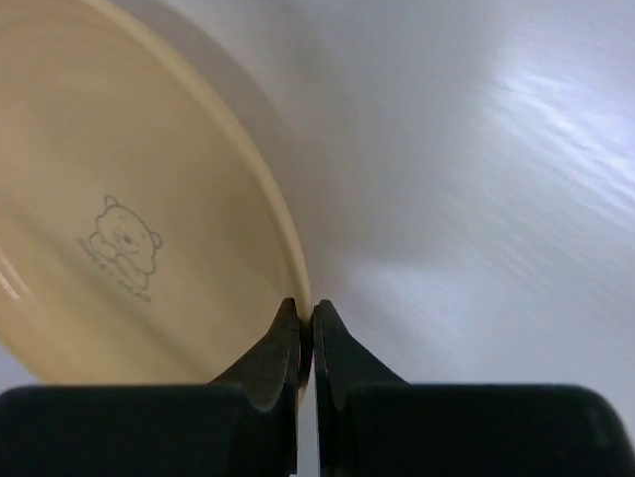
The image puts the spot at column 122, row 361 at a depth of 0.196 m.
From the look of it, the spot at column 338, row 383 is 0.077 m from the camera.
Between the spot at column 363, row 101 and the spot at column 604, row 186, the distance is 0.080 m.
In this image, the depth of the spot at column 604, row 186 is roughly 0.133 m.
